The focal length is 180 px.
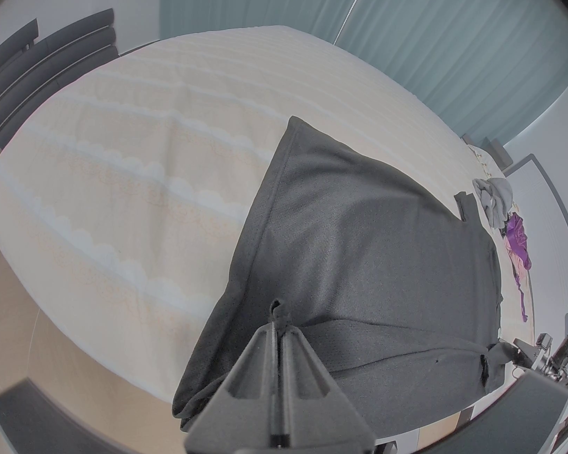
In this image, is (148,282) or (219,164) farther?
(219,164)

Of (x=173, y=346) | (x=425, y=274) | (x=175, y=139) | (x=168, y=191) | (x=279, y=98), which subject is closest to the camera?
(x=173, y=346)

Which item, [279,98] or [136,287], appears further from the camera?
[279,98]

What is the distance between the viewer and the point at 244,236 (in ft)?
0.442

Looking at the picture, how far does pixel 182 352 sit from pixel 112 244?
0.093 metres

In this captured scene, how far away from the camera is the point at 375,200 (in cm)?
19.3

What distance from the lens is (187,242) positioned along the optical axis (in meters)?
0.122

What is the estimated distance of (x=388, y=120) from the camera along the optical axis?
0.352 m

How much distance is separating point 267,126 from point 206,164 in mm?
93

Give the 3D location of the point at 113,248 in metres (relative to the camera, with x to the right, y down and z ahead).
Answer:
(-0.124, 0.014, 0.100)

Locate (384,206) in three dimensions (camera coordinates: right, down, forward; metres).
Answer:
(0.116, -0.024, 0.194)

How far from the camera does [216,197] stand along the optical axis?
14.3 cm

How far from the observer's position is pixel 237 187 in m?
0.154

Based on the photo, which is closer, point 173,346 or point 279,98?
point 173,346

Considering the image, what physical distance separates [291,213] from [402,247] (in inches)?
5.25

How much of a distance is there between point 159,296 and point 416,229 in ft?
0.910

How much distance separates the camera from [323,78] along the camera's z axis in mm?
346

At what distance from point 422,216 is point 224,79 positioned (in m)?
0.359

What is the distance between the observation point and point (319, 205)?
0.541ft

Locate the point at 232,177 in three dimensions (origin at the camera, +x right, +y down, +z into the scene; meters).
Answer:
(-0.046, -0.044, 0.156)

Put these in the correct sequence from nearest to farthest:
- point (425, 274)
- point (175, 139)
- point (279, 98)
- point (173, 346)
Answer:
1. point (173, 346)
2. point (175, 139)
3. point (425, 274)
4. point (279, 98)

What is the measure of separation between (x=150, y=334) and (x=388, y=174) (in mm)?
287

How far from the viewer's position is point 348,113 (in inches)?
11.35
